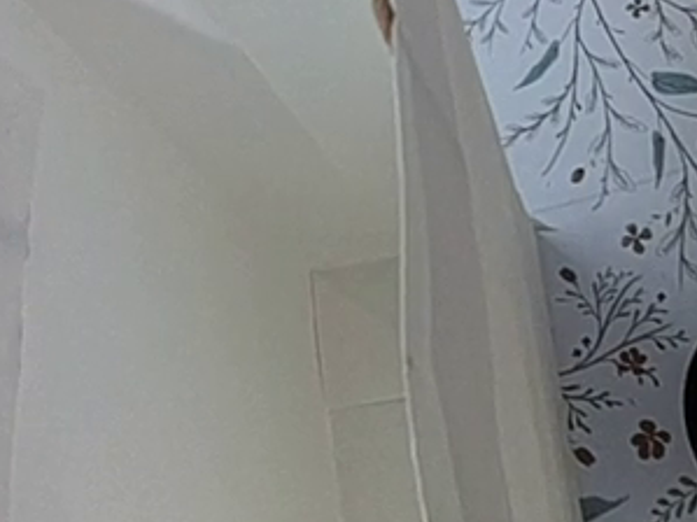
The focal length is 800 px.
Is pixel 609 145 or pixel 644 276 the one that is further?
pixel 609 145

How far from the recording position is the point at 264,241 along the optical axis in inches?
12.22

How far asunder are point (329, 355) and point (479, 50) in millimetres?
175

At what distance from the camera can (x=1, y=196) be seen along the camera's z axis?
0.553 feet

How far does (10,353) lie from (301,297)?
0.192m

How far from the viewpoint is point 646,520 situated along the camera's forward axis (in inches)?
12.19

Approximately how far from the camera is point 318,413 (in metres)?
0.351

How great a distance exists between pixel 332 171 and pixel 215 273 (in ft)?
0.178

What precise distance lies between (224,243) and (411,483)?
0.482 ft

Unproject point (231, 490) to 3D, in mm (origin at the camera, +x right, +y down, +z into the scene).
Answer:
(-40, 75, 254)

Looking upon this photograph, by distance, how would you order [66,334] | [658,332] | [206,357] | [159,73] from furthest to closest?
[658,332]
[206,357]
[159,73]
[66,334]

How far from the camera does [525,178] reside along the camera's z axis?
37.2cm

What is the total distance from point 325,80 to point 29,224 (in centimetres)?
9.1

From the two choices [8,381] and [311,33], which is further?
[311,33]

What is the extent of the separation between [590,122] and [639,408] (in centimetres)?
14.1

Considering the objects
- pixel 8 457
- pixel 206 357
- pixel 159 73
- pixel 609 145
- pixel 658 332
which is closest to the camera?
pixel 8 457

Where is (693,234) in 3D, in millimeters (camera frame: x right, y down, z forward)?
(156, -10, 338)

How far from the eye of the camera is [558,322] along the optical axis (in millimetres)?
348

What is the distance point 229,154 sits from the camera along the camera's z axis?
256mm

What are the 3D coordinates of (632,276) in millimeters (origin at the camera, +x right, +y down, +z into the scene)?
(127, 8, 342)

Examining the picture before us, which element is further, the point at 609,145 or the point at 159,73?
the point at 609,145

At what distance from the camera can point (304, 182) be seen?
283 millimetres

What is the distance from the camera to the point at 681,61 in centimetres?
36.3
